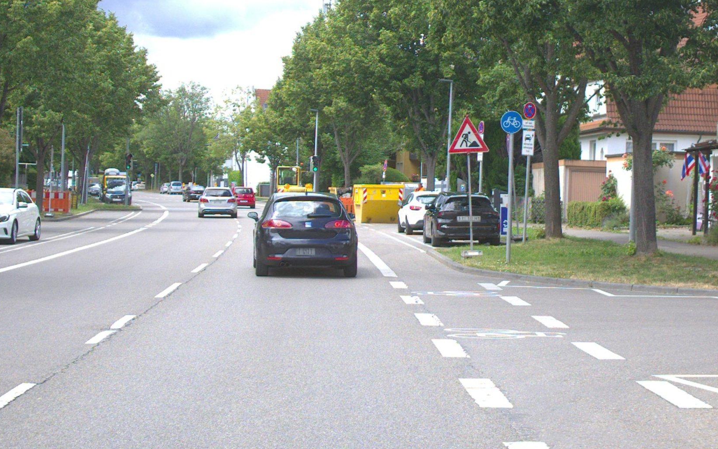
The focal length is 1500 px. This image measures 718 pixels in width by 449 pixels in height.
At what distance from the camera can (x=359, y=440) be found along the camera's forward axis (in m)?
9.27

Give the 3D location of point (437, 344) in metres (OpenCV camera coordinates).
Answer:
(0.77, 1.18, 14.75)

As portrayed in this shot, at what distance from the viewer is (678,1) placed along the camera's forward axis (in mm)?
25622

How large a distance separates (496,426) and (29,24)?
132 ft

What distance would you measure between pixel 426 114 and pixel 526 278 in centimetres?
4231

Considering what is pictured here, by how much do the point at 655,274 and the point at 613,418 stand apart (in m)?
15.4

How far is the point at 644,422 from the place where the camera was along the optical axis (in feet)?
32.8

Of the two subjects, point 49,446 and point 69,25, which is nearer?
point 49,446

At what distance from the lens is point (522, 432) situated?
9503mm

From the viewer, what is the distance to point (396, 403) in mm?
10688

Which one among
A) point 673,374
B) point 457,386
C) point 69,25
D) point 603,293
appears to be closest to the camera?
point 457,386

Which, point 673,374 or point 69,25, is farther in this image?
point 69,25

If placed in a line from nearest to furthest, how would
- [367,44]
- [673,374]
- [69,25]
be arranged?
[673,374]
[69,25]
[367,44]

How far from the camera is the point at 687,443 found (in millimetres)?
9113

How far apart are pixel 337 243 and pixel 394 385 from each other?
41.8 feet

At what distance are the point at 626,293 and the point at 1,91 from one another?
96.1 feet

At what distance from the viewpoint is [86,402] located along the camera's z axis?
10541 millimetres

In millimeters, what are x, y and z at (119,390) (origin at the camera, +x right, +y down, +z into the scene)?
(-1782, 1231, 11157)

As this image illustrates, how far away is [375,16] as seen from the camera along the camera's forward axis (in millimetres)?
66004

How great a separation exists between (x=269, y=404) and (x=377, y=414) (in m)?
0.82

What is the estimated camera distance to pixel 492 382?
1201 centimetres

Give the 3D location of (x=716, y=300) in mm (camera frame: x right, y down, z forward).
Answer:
(5162, 1090, 21643)

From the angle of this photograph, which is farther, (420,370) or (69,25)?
(69,25)
